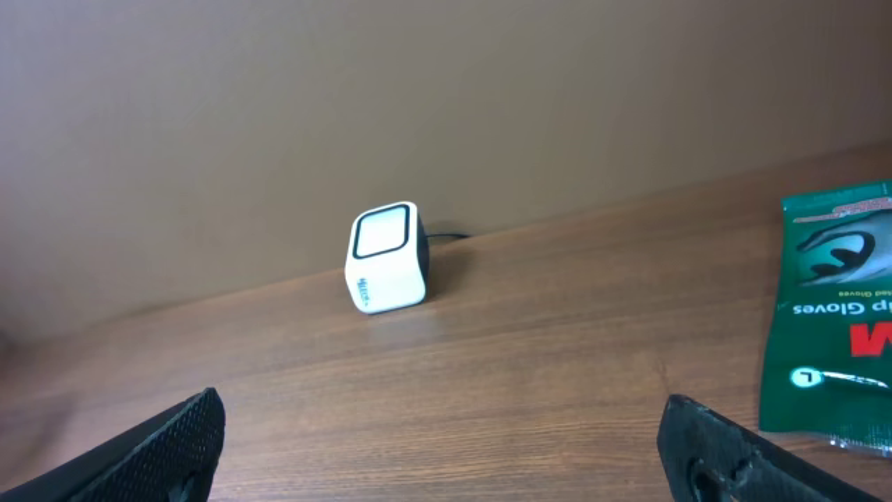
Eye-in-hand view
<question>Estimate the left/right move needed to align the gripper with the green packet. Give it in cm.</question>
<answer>right by 24.4cm</answer>
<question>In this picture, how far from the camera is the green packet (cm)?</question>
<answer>approximately 28.4cm</answer>
